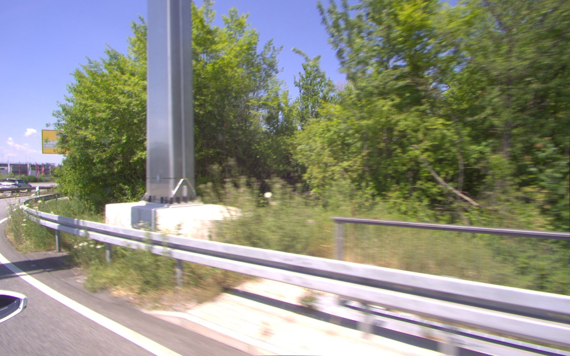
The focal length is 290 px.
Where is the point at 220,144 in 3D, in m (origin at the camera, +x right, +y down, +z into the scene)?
(-2.86, -1.66, 12.90)

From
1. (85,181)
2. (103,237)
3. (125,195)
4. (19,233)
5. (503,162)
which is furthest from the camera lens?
(125,195)

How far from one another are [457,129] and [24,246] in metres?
11.4

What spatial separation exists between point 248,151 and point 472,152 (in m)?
8.61

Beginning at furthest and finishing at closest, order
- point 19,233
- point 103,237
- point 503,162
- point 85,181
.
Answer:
point 85,181 → point 19,233 → point 503,162 → point 103,237

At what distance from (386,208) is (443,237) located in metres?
1.31

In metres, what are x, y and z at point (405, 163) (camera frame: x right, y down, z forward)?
(3.38, -0.54, 8.23)

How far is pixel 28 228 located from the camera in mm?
7697

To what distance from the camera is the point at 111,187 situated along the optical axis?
42.3 feet

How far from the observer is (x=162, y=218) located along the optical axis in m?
6.69

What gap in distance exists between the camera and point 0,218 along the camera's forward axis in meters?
12.0

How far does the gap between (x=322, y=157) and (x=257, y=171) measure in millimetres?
4095

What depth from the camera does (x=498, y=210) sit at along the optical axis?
22.6ft

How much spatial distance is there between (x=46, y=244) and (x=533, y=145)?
1216cm

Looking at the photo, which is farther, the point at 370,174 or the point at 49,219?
the point at 370,174

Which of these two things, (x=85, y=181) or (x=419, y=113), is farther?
(x=85, y=181)

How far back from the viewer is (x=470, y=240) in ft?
20.6

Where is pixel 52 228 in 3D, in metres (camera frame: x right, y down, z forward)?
(-5.77, 1.07, 7.23)

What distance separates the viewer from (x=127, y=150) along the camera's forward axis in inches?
428

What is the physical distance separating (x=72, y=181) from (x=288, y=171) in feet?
29.9

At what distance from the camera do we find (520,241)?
5.89m

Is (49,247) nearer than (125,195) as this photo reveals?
Yes

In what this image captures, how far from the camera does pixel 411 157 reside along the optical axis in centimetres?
816
